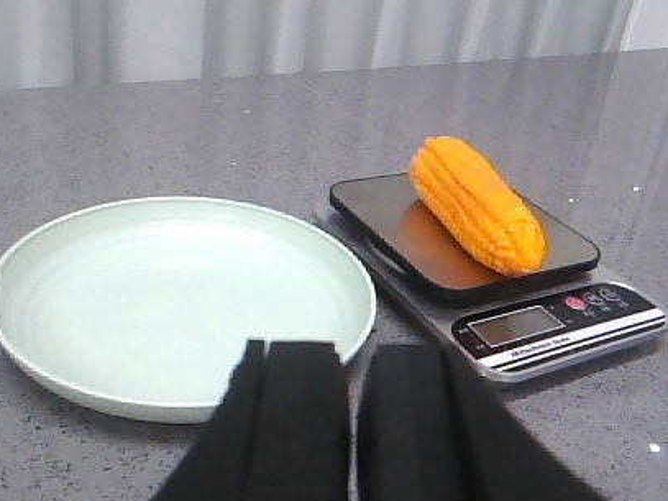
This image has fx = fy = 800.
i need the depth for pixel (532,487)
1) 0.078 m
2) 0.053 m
1)

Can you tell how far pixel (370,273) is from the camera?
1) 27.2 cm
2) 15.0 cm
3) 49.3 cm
3)

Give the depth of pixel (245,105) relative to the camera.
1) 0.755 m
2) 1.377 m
1)

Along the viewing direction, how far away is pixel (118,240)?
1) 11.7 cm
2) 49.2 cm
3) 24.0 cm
2)

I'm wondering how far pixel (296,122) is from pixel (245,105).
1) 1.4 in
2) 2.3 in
2)

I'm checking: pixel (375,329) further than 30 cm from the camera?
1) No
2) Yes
2)

